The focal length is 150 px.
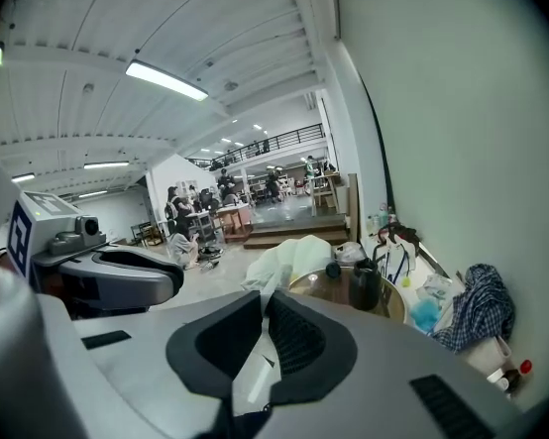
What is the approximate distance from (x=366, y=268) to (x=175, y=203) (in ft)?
11.662

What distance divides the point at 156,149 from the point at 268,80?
3.542 metres

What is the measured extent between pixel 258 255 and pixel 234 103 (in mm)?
3064

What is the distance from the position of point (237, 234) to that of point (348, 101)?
3.034 meters

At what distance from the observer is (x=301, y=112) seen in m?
5.694

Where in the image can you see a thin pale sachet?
(257, 372)

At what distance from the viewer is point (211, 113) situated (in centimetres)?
272.8

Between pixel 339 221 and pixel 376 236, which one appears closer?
pixel 376 236

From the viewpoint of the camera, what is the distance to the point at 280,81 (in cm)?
217.3

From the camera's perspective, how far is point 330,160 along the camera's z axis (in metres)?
6.030

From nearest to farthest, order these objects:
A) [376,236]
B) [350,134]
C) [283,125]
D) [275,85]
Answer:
[376,236] < [350,134] < [275,85] < [283,125]

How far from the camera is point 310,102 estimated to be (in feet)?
18.327

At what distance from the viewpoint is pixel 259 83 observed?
6.878ft

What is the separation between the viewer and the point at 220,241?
3478 millimetres

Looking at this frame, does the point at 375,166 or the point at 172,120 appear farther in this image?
the point at 172,120

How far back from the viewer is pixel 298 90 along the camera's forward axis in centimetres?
214.3

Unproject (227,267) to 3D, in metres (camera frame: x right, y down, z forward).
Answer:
(-0.724, 0.739, 2.191)

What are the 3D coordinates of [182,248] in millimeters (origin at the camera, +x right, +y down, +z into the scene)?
(-1509, 478, 2202)
